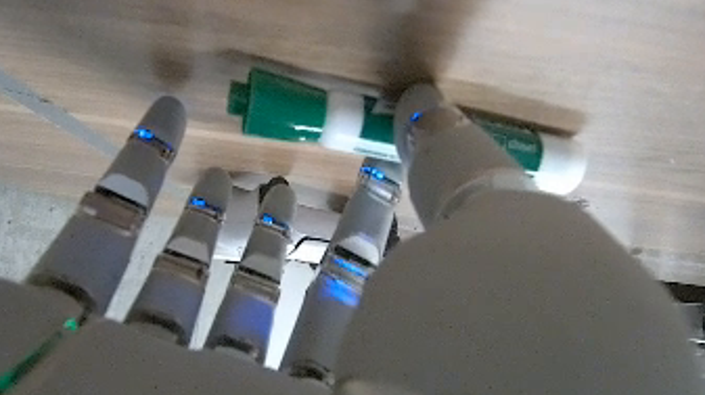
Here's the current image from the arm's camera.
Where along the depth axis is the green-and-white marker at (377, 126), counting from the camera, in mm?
Estimated at 143 millimeters.
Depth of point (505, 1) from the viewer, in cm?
The camera is 10.2 centimeters from point (505, 1).
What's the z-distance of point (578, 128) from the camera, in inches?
Around 6.5 inches.
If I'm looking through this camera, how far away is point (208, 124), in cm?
Around 20.5 centimeters.
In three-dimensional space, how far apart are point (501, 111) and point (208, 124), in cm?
Around 12.2 centimeters, point to point.
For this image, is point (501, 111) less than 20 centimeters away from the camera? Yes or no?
yes
